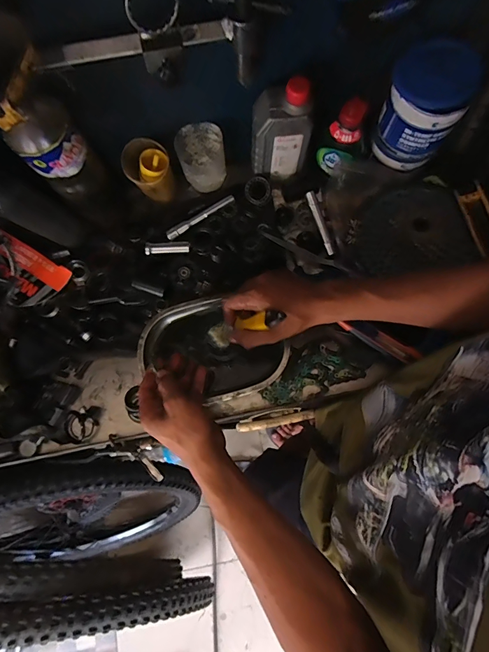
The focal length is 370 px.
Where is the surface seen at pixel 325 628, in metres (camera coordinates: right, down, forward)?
(0.071, 0.266, 0.327)

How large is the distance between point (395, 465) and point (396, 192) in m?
0.447

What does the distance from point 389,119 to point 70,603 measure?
0.957 meters

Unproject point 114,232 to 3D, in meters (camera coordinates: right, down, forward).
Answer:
(-0.212, -0.154, 0.610)

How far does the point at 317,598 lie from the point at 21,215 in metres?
0.554

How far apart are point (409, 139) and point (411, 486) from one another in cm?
44.6

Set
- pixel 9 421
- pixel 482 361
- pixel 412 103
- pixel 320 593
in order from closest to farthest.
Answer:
pixel 482 361 → pixel 320 593 → pixel 412 103 → pixel 9 421

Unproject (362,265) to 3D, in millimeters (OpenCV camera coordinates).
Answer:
(184, -94, 579)

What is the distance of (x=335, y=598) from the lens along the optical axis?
35.4cm

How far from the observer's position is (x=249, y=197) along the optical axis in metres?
0.614

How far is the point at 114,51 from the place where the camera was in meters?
0.400

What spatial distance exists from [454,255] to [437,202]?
8.7 cm

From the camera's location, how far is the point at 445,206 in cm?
54.7

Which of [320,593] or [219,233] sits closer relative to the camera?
[320,593]

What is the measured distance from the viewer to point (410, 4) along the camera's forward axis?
395 millimetres

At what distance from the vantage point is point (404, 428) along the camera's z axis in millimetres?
339

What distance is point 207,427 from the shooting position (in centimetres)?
42.5

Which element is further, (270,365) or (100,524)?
(100,524)

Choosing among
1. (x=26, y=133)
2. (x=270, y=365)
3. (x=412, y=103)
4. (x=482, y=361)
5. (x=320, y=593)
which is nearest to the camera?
(x=482, y=361)

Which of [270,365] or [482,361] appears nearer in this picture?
[482,361]

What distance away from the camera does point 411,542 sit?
0.922ft

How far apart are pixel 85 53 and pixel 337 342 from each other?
0.477 m

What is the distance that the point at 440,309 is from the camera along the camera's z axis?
43.4 centimetres
